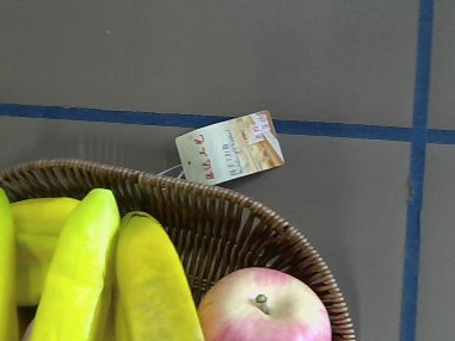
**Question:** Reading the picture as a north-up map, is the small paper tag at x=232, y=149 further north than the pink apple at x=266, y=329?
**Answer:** yes

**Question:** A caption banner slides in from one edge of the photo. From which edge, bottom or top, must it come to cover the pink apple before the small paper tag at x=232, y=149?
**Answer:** bottom

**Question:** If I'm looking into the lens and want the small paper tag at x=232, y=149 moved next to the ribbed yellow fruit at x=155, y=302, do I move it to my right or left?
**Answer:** right

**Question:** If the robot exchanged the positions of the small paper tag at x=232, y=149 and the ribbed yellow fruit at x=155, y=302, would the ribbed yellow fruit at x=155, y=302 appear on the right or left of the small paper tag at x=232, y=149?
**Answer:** right

